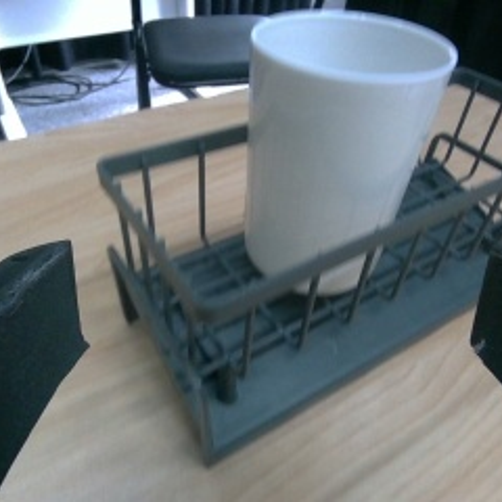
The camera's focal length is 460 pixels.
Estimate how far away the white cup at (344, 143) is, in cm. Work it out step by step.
Real size ≈ 6.2 cm
Endpoints: (250, 140), (421, 146)
Size in pixels = √((421 − 250)² + (146 − 140)²) = 171 px
Distance = focal length × real size ÷ size in pixels = 460 × 6.2 ÷ 171 = 16.7 cm
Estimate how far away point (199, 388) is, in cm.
16.1
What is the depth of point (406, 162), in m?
0.16
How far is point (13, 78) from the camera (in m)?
1.83
